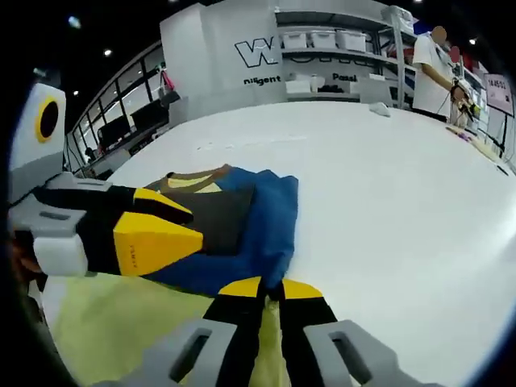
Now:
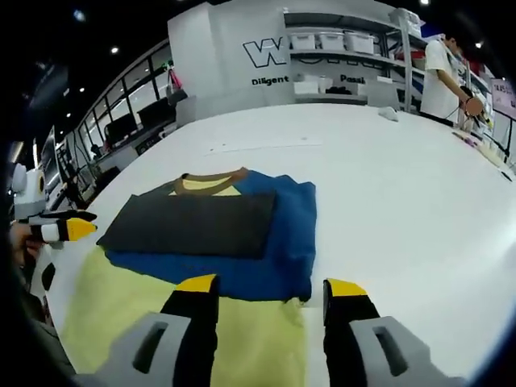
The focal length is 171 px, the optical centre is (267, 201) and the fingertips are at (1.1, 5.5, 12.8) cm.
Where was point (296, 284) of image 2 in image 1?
[270, 282]
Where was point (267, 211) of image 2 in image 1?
[244, 206]
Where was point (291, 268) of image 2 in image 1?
[265, 265]
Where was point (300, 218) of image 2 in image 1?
[278, 212]
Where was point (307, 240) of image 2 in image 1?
[284, 236]
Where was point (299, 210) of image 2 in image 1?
[278, 204]
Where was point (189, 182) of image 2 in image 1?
[174, 181]
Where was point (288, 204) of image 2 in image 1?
[266, 199]
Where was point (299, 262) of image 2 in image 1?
[274, 259]
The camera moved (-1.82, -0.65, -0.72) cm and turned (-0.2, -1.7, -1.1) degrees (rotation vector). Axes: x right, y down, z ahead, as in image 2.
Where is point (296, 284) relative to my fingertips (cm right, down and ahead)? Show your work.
In image 1: (270, 282)
Lens distortion: too large to triangulate
Estimated depth ≈ 12.4 cm
Right of the camera ≈ 2.3 cm
Down from the camera ≈ 6.6 cm
Offset = (right, down, depth) - fingertips = (2.3, 6.6, 12.4) - (1.1, 5.5, 12.8) = (1.2, 1.1, -0.4) cm
If I closed now, would that point be between the fingertips? maybe
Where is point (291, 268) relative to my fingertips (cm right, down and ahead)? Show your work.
In image 1: (265, 265)
Lens distortion: too large to triangulate
Estimated depth ≈ 13.5 cm
Right of the camera ≈ 2.0 cm
Down from the camera ≈ 5.6 cm
Offset = (right, down, depth) - fingertips = (2.0, 5.6, 13.5) - (1.1, 5.5, 12.8) = (0.9, 0.1, 0.7) cm
If I closed now, would that point be between the fingertips? maybe
